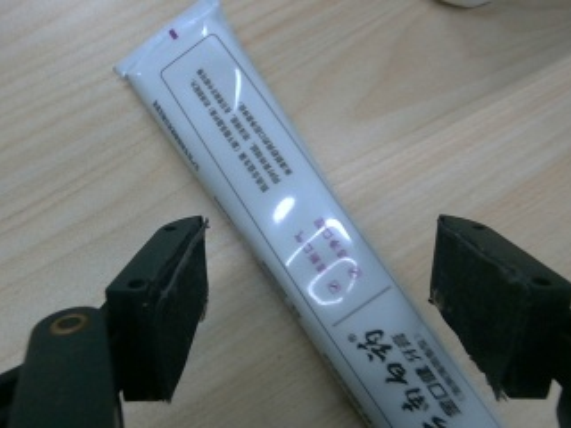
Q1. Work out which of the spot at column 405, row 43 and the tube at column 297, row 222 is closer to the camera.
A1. tube at column 297, row 222

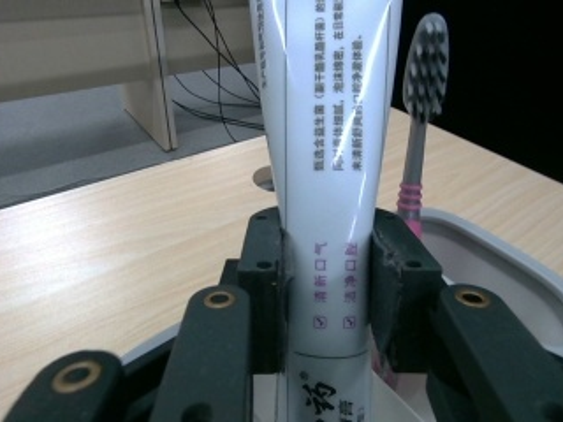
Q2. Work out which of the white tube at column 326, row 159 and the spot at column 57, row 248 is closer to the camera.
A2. white tube at column 326, row 159

